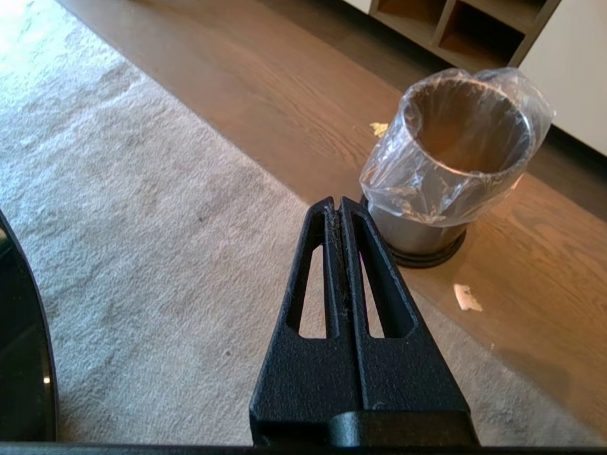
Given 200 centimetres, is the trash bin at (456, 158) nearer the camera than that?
Yes.
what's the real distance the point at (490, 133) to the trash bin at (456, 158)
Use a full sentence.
The Euclidean distance from the point at (490, 133) to the trash bin at (456, 158) measures 8.4 centimetres.
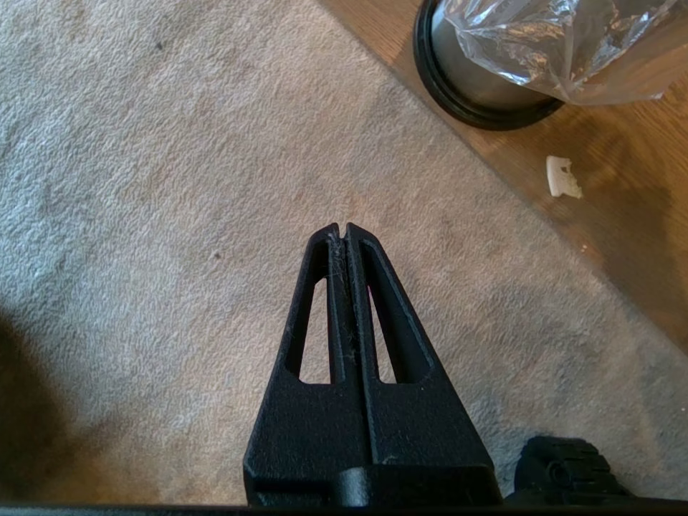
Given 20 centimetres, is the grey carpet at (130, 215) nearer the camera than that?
No.
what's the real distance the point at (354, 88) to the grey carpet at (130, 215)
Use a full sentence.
The Euclidean distance from the point at (354, 88) to the grey carpet at (130, 215) measures 33.9 centimetres.
